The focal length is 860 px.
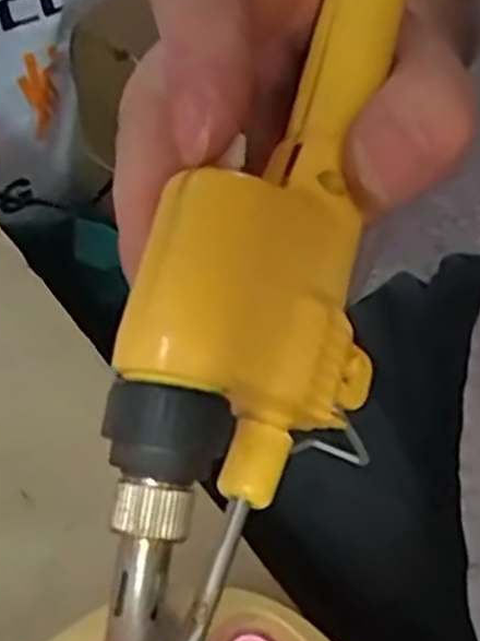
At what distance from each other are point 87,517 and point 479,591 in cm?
13.8

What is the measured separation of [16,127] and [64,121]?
0.238 feet

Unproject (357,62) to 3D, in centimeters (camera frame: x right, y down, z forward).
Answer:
(2.3, -5.0, 16.6)

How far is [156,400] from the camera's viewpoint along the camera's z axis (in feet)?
0.418

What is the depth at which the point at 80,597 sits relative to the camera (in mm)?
239

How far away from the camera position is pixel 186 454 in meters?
0.129

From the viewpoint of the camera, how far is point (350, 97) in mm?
163

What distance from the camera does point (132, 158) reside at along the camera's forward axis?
16.3 cm

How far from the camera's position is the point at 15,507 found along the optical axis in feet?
0.844

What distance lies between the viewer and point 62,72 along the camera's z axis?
810 mm

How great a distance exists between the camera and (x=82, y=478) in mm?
262

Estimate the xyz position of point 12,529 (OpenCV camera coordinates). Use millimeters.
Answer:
(-66, 61, 253)

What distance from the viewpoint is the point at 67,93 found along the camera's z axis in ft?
2.652

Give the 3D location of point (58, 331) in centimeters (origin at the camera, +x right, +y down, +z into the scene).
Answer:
(-6.2, 0.4, 29.5)

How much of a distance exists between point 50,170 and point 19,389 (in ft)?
1.959
